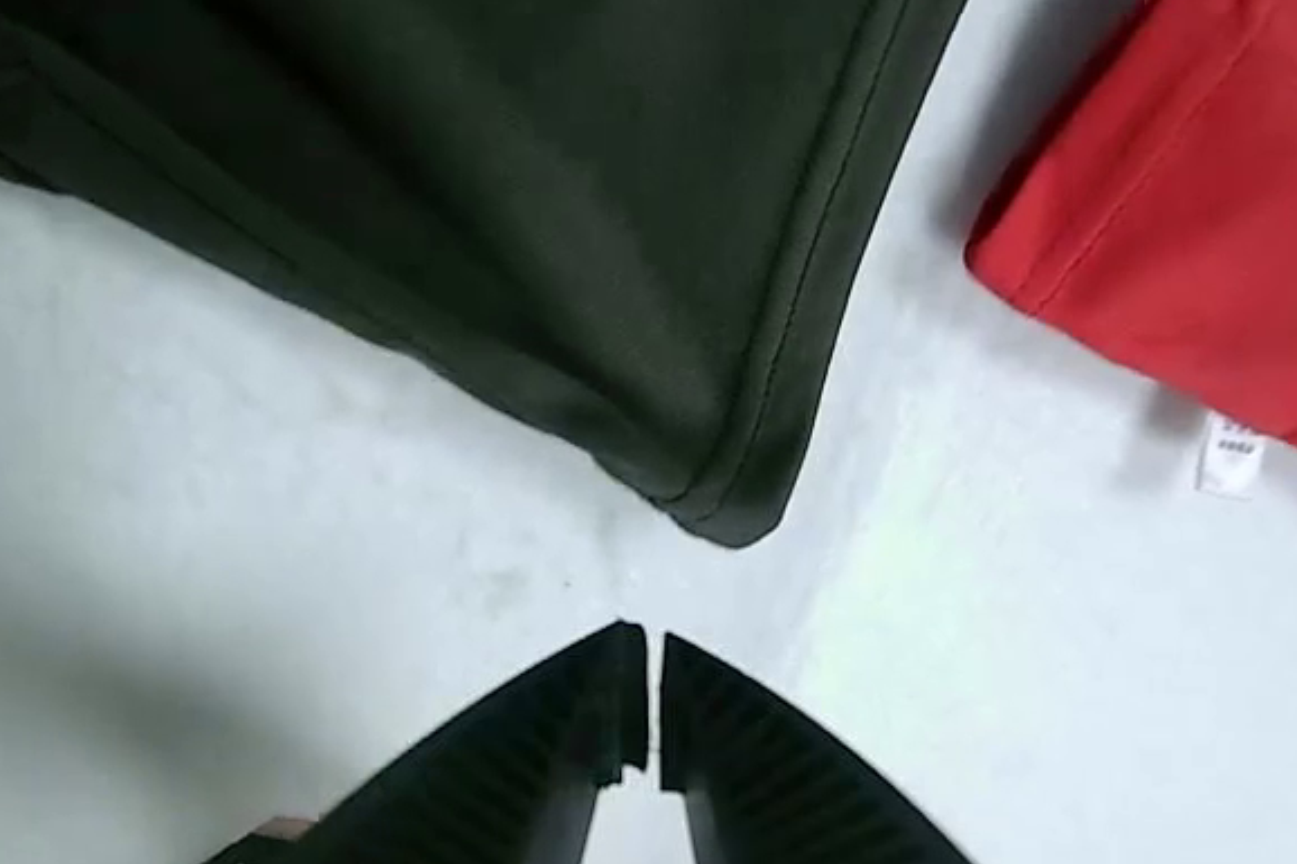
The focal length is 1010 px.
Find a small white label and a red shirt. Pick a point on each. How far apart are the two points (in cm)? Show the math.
Small white label: pixel (1233, 449), depth ≈ 21.2 cm
Red shirt: pixel (1217, 203), depth ≈ 18.1 cm
Offset across the image ≈ 4.6 cm
Depth offset = 21.2 − 18.1 = 3.1 cm
Distance = √(offset across the image² + depth offset²) = √(4.6² + 3.1²) = 5.5 cm
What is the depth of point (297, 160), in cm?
19.6
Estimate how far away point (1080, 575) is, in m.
0.235
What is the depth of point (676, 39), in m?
0.189
